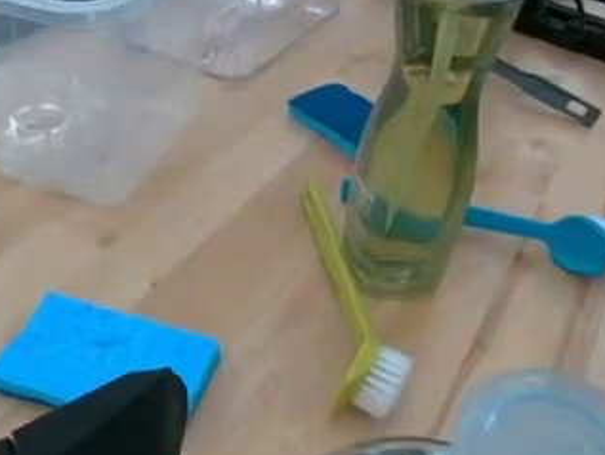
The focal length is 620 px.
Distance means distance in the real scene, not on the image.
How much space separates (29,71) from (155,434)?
0.33 metres

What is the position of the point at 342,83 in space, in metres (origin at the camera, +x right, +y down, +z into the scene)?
(0.039, -0.136, 0.595)

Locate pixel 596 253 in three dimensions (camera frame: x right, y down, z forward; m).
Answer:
(0.201, 0.017, 0.409)

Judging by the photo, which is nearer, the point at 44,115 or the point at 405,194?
the point at 405,194

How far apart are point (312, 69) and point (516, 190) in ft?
0.77

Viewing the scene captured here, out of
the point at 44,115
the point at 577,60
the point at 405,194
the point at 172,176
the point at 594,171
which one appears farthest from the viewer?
the point at 577,60

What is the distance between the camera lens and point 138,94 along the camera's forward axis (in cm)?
40.6

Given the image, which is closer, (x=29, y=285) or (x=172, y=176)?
(x=29, y=285)

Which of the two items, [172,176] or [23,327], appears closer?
[23,327]

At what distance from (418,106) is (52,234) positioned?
0.25 metres

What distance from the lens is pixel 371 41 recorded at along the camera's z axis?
663 millimetres

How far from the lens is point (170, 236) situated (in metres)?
0.42

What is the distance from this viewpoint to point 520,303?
40.2cm

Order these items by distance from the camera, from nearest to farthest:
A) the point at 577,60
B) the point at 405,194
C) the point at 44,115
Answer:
the point at 405,194, the point at 44,115, the point at 577,60

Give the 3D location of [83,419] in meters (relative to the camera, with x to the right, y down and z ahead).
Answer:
(-0.028, 0.025, 0.081)

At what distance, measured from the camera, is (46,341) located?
13.11 inches

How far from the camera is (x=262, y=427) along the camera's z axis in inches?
12.61

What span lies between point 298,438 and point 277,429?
0.040 ft

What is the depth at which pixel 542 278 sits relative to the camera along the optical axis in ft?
1.38

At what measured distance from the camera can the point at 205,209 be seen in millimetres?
446

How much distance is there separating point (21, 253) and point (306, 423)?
0.697ft

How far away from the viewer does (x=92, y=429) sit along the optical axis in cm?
7.8

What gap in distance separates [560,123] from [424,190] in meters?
0.30
